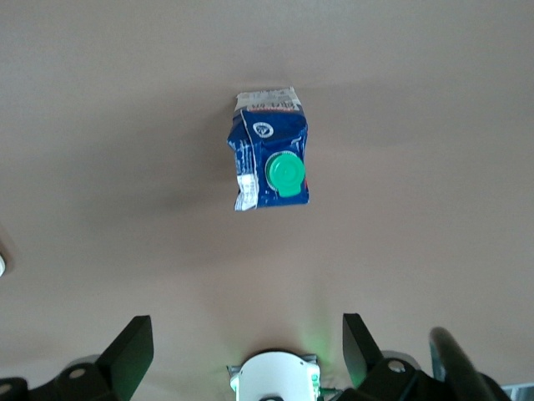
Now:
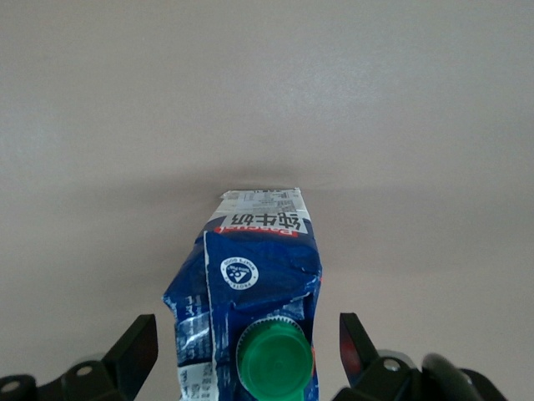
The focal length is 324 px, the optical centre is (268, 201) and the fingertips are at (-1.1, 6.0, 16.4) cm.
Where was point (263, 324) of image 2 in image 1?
[278, 154]
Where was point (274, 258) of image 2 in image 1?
[280, 122]
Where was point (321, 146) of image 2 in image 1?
[308, 52]
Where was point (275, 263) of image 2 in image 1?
[282, 124]
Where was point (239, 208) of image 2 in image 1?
[253, 102]
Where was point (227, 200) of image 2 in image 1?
[241, 99]
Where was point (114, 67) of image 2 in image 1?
out of view
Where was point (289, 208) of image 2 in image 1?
[287, 99]
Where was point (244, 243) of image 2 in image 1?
[263, 115]
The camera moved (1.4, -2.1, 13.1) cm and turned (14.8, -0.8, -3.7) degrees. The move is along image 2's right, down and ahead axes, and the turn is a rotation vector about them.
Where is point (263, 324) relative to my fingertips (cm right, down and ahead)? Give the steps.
Match in image 1: (278, 154)
Lens distortion: small
Corrected for the turn = (278, 154) rotated by (-14.8, 0.8, 3.7) degrees = (283, 239)
Shift in y = 239 - 324 = -85 px
Pixels from centre = 239 - 201 = 38 px
Depth = (focal length × move down - pixels from centre × move ahead) / shift = (324 × (-2.1) - 38 × 13.1) / (-85) = (-680.4 - 497.8) / (-85) = -1178.2 / (-85) = 13.9 cm
Right of the camera = (x - centre x) × depth / focal length = (263 - 268) × 13.9 / 324 = -0.2 cm
Down from the camera = (y - centre y) × depth / focal length = (324 - 201) × 13.9 / 324 = 5.3 cm
Offset = (right, down, depth) - fingertips = (-0.2, 5.3, 13.9) - (-1.1, 6.0, 16.4) = (0.9, -0.7, -2.5) cm
Between the fingers? yes
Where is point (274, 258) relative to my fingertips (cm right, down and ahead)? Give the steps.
Match in image 1: (280, 122)
Lens distortion: small
Corrected for the turn = (280, 122) rotated by (-14.8, 0.8, 3.7) degrees = (286, 208)
Shift in y = 208 - 258 = -50 px
Pixels from centre = 208 - 201 = 7 px
Depth = (focal length × move down - pixels from centre × move ahead) / shift = (324 × (-2.1) - 7 × 13.1) / (-50) = (-680.4 - 91.7) / (-50) = -772.1 / (-50) = 15.4 cm
Right of the camera = (x - centre x) × depth / focal length = (274 - 268) × 15.4 / 324 = 0.3 cm
Down from the camera = (y - centre y) × depth / focal length = (258 - 201) × 15.4 / 324 = 2.7 cm
Offset = (right, down, depth) - fingertips = (0.3, 2.7, 15.4) - (-1.1, 6.0, 16.4) = (1.4, -3.3, -1.0) cm
Between the fingers? no
